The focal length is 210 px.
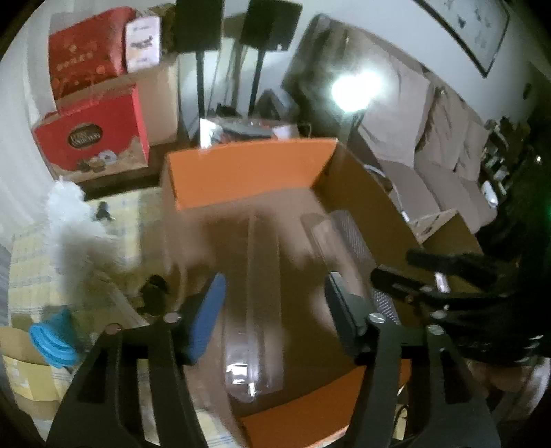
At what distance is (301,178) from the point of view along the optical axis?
322 millimetres

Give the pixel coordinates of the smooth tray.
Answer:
(253, 310)

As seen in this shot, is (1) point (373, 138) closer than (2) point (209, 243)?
No

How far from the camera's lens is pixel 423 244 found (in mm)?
448

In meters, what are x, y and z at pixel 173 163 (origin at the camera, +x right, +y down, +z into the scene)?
(-0.111, -0.065, 0.211)

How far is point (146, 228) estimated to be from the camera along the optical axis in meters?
0.25

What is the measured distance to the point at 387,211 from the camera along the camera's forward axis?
0.25 m

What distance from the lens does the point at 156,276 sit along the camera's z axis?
21.3cm

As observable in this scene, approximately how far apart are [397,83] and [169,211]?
98.4cm

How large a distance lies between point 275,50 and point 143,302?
2.692 feet

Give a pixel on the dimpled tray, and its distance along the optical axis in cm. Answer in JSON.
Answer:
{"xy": [348, 237], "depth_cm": 26.2}

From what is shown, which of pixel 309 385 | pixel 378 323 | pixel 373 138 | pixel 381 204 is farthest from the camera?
pixel 373 138

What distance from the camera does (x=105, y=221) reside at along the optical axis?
234 millimetres

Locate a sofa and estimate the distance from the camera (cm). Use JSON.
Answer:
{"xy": [447, 137], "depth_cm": 91.5}

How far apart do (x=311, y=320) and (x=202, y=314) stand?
0.18 metres

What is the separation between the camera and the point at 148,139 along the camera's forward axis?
0.54 metres

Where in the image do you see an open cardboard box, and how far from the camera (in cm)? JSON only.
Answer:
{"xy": [248, 175], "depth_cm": 27.6}

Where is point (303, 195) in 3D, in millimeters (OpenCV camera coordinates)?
(47, -42, 334)

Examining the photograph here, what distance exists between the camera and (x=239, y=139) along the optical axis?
58.2 centimetres

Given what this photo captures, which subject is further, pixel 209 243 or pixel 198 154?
pixel 209 243

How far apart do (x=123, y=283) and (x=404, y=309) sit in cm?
35.3
